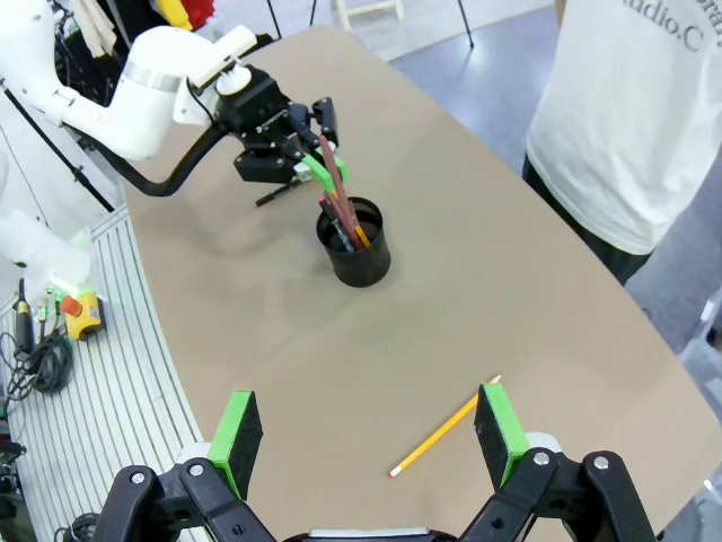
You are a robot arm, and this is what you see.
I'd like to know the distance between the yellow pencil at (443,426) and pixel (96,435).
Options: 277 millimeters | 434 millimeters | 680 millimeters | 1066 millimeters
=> 680 millimeters
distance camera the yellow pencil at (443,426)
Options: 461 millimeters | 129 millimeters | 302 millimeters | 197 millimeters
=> 461 millimeters
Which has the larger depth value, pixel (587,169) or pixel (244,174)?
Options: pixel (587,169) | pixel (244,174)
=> pixel (587,169)
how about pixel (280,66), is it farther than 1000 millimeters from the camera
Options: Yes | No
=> No
